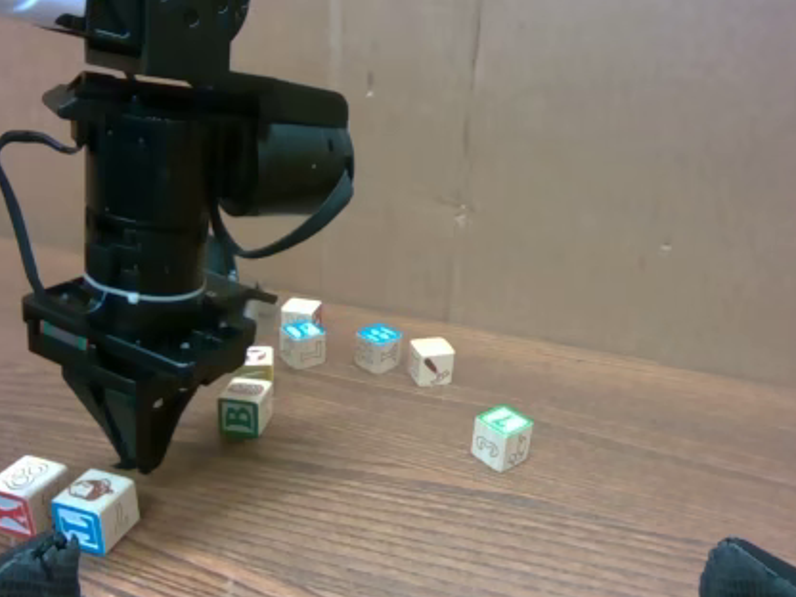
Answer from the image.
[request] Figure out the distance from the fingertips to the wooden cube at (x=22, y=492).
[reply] 0.316 m.
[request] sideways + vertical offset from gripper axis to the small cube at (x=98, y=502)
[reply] Left by 0.165 m, then down by 0.144 m.
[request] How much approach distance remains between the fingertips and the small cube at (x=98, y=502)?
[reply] 0.190 m.
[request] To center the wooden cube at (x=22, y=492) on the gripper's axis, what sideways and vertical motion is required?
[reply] Left by 0.207 m, then down by 0.140 m.
